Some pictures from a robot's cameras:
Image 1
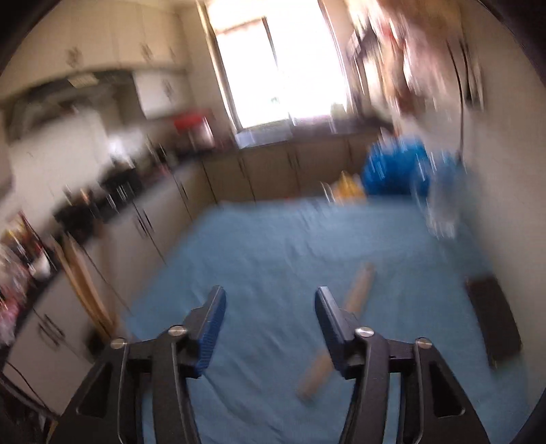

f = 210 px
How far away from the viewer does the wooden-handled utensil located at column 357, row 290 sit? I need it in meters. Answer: about 0.286 m
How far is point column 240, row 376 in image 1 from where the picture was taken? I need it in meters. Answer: about 0.216 m
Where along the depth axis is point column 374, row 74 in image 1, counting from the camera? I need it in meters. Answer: about 0.992 m
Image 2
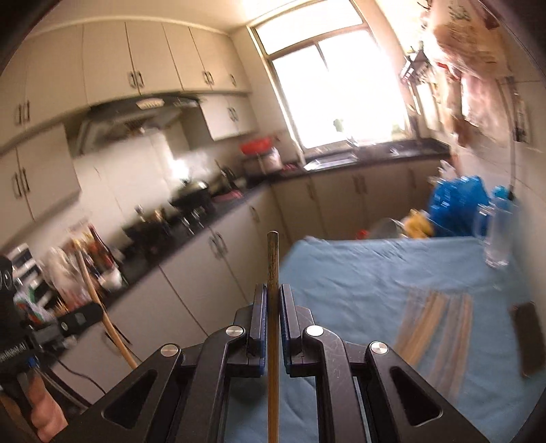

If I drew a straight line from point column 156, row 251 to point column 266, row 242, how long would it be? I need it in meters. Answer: about 0.854 m
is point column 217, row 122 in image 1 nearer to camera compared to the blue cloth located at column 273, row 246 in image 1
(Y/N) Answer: N
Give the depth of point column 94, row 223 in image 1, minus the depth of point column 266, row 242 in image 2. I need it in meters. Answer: -0.842 m
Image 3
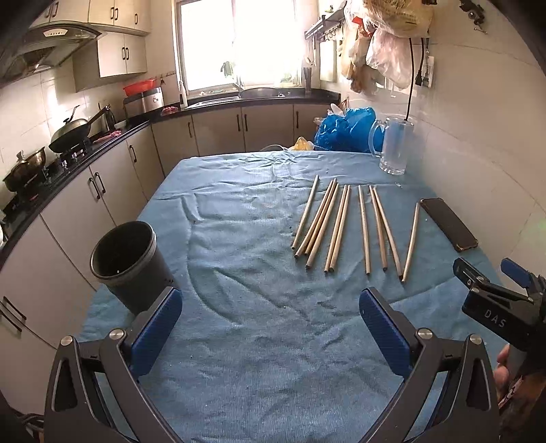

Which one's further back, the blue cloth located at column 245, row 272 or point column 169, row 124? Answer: point column 169, row 124
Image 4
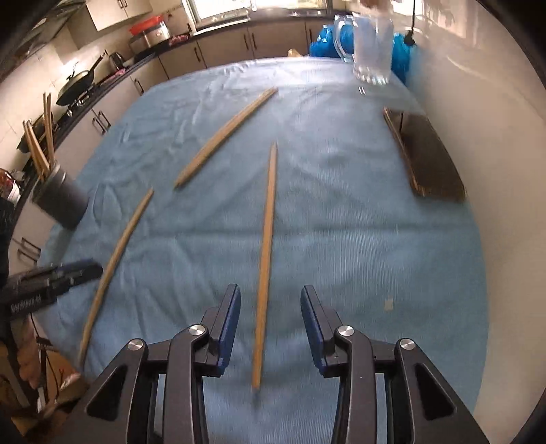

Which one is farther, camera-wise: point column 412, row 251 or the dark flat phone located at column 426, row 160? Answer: the dark flat phone located at column 426, row 160
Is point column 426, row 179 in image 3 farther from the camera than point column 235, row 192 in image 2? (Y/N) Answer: N
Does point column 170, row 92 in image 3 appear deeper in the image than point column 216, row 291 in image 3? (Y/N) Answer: Y
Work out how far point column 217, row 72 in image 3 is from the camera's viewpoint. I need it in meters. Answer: about 1.558 m
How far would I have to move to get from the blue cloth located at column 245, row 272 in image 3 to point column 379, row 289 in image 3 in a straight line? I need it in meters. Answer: about 0.178 m
